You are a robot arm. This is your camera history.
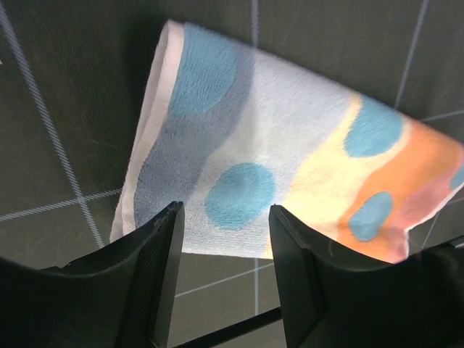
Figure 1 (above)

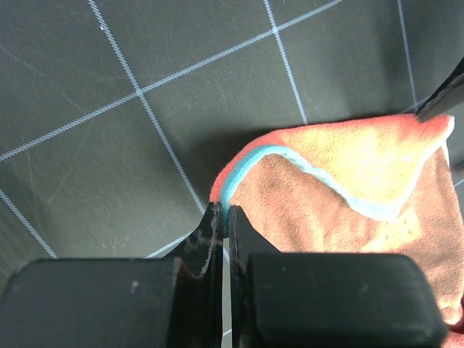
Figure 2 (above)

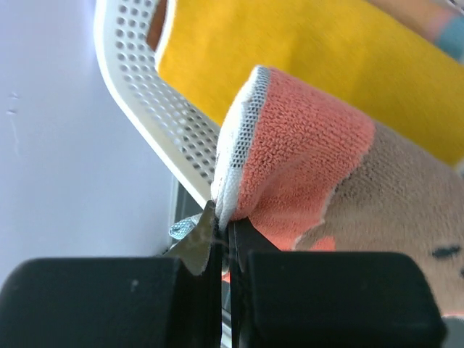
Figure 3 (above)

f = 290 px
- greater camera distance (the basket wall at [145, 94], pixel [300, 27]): the basket wall at [145, 94]
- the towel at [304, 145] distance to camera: 115 mm
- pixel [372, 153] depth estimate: 122 mm
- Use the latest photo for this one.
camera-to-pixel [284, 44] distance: 201 mm
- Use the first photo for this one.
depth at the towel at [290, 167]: 174 mm
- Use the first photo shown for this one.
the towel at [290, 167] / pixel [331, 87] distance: 51 mm
